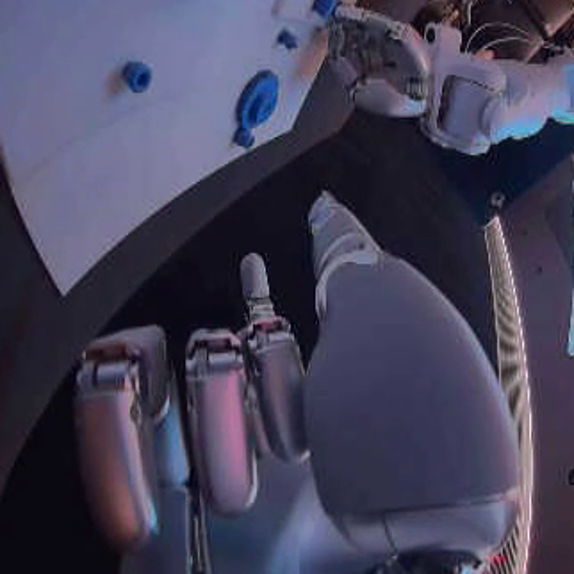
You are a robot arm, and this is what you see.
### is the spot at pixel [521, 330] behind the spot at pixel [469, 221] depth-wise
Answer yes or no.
no

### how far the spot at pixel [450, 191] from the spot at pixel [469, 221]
0.32 m

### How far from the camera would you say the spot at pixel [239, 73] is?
0.20 m

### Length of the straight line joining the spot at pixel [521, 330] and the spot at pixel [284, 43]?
1.96 m

